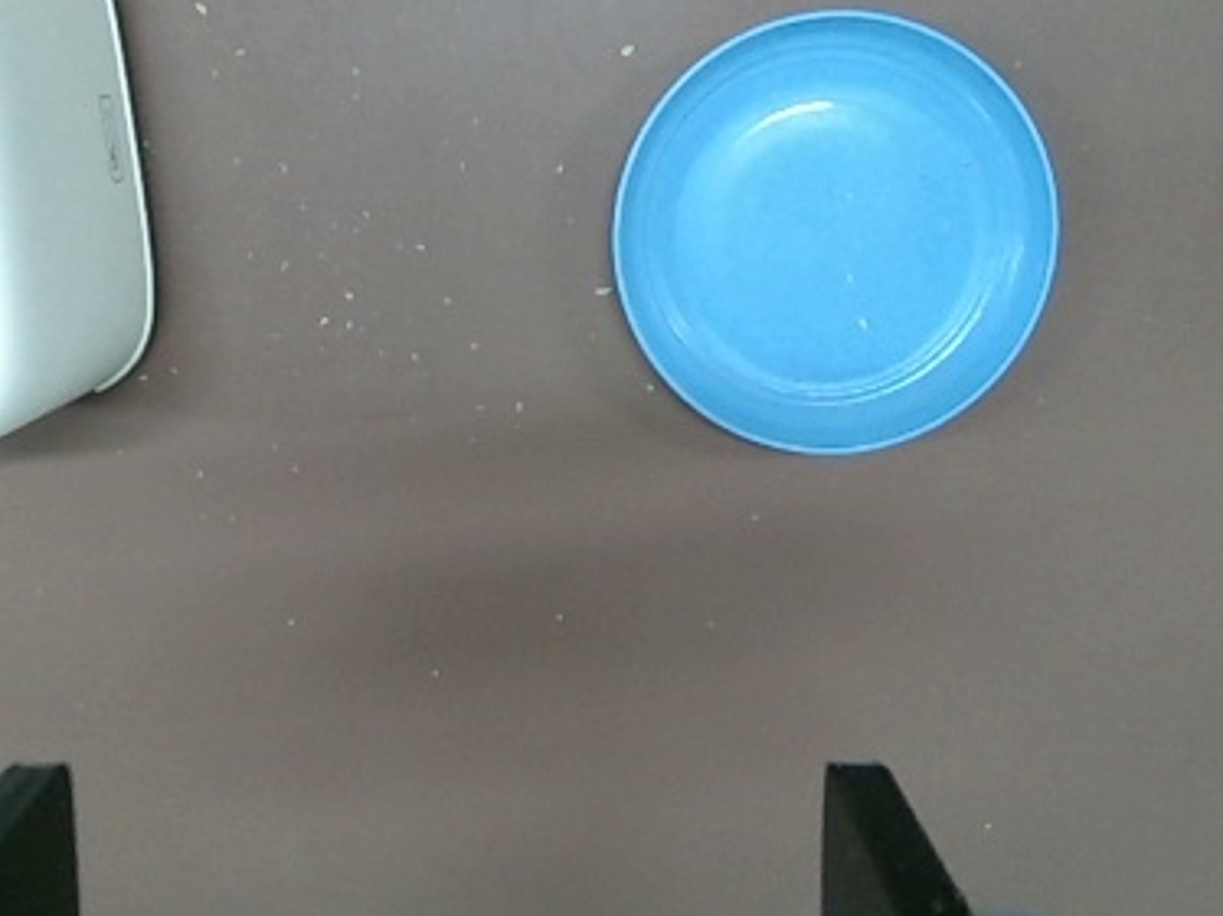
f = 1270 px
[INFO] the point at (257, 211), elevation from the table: 0.0 inches.
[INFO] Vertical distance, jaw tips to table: 17.3 inches.
